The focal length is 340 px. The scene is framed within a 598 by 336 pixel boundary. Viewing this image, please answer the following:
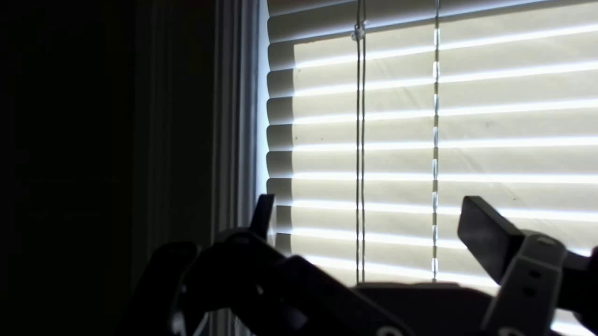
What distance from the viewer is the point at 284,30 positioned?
268 mm

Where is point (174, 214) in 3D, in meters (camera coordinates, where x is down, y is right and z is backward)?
(0.037, -0.103, -0.281)

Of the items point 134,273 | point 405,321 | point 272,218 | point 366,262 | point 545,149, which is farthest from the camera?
point 134,273

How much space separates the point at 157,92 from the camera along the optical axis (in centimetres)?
28.6

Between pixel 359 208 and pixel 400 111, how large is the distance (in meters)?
0.074

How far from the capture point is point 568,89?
0.196 metres

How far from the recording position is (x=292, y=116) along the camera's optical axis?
0.269 m

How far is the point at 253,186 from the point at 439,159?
142 millimetres

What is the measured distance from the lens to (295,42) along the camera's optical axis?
26.5cm

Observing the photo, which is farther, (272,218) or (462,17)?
(462,17)

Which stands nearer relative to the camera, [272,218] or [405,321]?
[405,321]

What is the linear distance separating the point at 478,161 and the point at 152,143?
0.247 metres

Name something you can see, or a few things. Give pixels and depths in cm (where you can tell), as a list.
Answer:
- small knob [359, 31]: 24.5 cm
- beaded-looking ladder string [435, 140]
- white cord [360, 162]

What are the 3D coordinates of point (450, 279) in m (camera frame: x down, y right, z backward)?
(0.072, 0.097, -0.224)

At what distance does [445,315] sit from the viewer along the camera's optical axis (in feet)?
0.277

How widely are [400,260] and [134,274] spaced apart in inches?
8.65

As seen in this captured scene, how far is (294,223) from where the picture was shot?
0.888 ft

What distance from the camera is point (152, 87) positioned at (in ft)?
0.938
